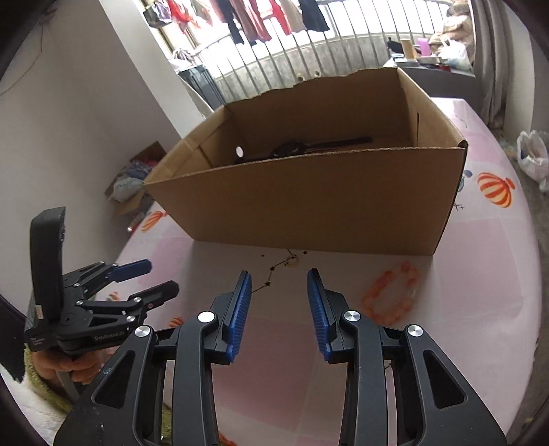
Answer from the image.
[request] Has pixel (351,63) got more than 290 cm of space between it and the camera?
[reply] no
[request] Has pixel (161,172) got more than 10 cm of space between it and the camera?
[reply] yes
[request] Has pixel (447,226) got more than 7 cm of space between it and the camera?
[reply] yes
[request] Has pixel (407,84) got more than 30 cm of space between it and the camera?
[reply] no
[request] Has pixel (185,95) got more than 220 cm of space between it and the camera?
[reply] no
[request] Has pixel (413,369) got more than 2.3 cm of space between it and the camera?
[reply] yes
